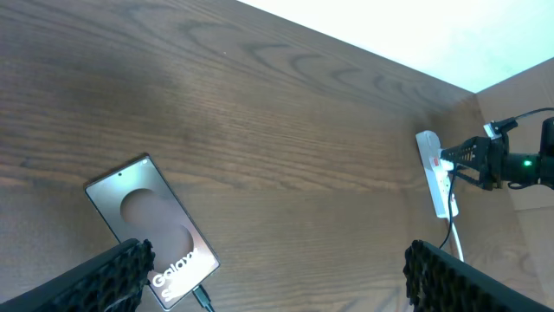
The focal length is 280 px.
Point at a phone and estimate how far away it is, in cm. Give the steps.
Location: (132, 195)
Opposite edges: (114, 169), (194, 288)
Size in pixels = √((194 - 114)² + (288 - 169)²) = 143 px
Actual size ≈ 16.4 cm
Depth = focal length · actual size / size in pixels = 280 · 16.4 / 143 = 32.1 cm
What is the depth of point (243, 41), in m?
0.49
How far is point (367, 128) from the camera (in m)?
0.60
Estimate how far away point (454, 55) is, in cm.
76.3
